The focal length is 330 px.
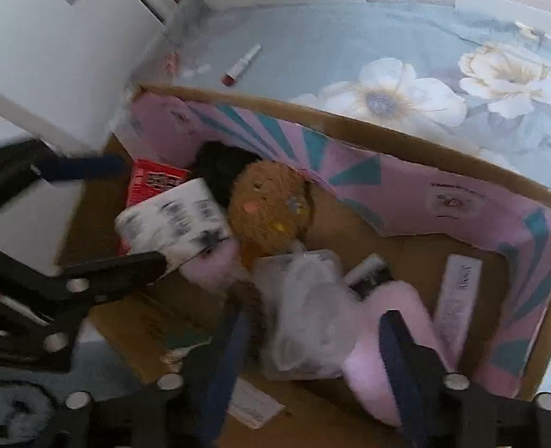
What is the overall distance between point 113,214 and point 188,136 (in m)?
0.089

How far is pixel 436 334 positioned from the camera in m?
0.170

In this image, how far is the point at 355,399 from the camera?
0.198 metres

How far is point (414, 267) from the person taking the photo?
20.9cm

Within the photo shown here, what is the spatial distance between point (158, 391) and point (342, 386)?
0.168 metres

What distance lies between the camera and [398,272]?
213 mm

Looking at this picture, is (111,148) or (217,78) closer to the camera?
(111,148)

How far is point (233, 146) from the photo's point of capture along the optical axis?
246 millimetres

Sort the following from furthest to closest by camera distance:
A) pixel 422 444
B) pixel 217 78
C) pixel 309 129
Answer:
pixel 217 78
pixel 309 129
pixel 422 444

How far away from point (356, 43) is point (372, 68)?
0.150 ft

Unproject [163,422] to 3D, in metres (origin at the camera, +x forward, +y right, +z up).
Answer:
(0.062, -0.027, -0.045)

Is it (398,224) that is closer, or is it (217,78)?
(398,224)

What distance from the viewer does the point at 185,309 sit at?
28.2 cm

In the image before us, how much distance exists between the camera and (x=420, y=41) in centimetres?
26.8

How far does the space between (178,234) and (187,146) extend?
0.335 feet

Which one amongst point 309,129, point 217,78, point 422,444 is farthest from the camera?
point 217,78

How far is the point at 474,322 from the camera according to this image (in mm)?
178

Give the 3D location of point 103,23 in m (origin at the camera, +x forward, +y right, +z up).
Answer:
(0.380, -0.273, 0.305)

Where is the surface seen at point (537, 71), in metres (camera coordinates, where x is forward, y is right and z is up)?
(0.200, 0.233, 0.144)

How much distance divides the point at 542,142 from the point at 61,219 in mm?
586

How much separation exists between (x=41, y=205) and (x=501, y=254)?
53.3 centimetres

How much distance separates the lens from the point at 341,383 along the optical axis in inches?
8.11

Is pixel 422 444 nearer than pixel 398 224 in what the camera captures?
Yes
